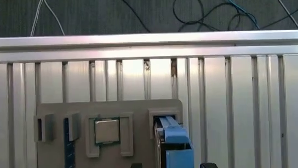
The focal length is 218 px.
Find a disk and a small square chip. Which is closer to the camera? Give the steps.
Disk: at (176, 161), depth ≈ 15.8 cm
Small square chip: at (107, 131), depth ≈ 29.7 cm
Compare the depths: 15.8 < 29.7
Closer to the camera: disk
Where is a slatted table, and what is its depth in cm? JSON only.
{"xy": [269, 119], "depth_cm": 32.3}
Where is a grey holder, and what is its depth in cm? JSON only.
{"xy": [141, 111], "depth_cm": 30.8}
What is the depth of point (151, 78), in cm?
31.8
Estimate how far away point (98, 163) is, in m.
0.305
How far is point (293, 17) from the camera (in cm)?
117.8
